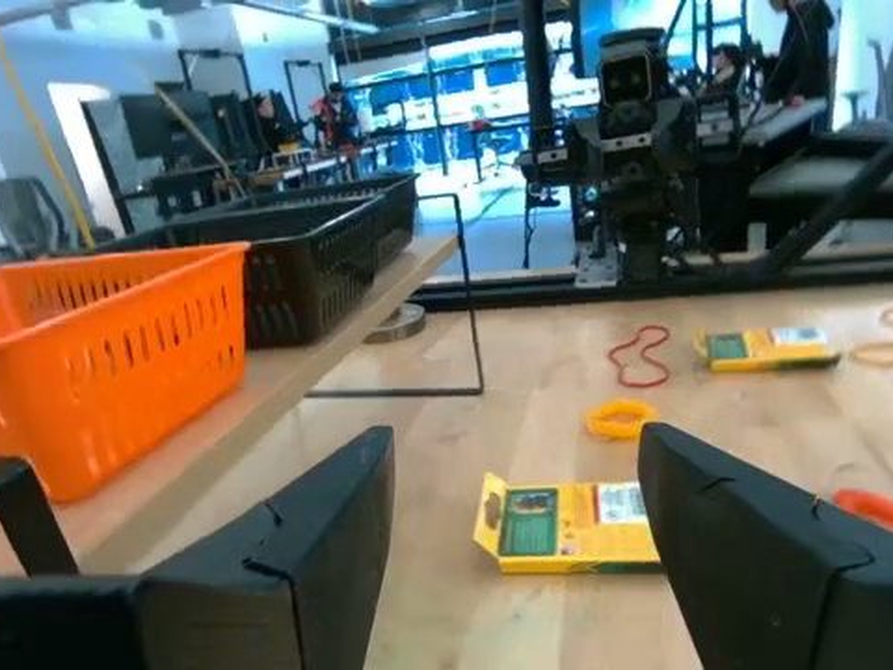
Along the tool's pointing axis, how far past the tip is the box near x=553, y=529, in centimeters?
The forward offset of the box near x=553, y=529 from the gripper's fingertips along the gripper's pointing direction is 19.3 centimetres.
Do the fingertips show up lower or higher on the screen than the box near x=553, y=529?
In the photo, the fingertips appear higher than the box near x=553, y=529.
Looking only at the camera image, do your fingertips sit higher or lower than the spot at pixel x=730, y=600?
In the camera image, the fingertips appear higher than the spot at pixel x=730, y=600.
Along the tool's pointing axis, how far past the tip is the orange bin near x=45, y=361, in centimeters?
The forward offset of the orange bin from the gripper's fingertips along the gripper's pointing direction is 5.2 centimetres.
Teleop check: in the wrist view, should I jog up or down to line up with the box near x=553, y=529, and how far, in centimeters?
Seen from the wrist camera, the box near x=553, y=529 sits off the gripper axis vertically, at 16.5 centimetres down.
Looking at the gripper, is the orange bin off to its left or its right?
The orange bin is positioned to the gripper's left.
